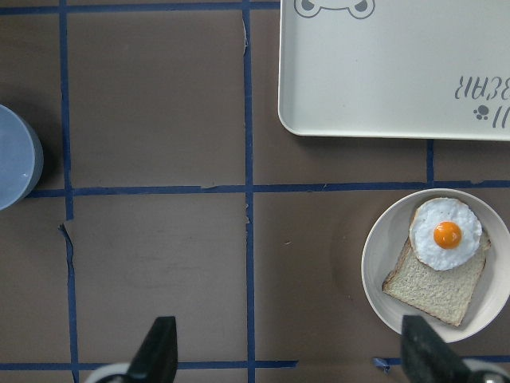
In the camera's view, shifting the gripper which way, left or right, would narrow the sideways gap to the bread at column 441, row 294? right
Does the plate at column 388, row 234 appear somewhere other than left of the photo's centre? yes
